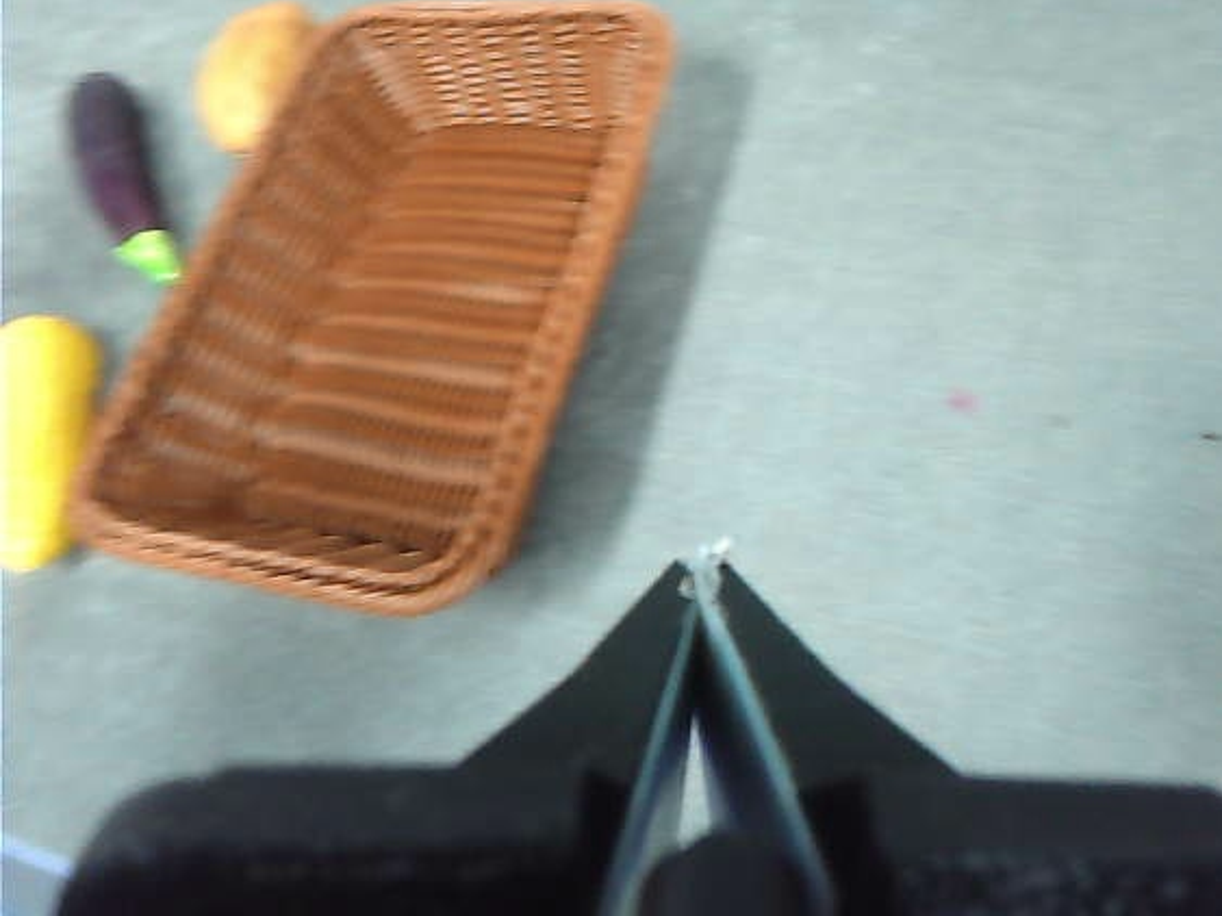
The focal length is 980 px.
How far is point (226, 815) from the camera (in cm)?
5.4
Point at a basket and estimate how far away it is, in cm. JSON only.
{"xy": [326, 428], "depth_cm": 45.3}
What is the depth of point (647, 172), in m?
0.483
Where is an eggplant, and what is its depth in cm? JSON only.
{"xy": [103, 111], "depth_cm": 55.9}
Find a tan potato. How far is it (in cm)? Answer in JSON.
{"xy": [252, 57], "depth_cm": 51.1}
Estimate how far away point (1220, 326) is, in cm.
38.6
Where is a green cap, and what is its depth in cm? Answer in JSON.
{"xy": [146, 252], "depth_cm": 51.7}
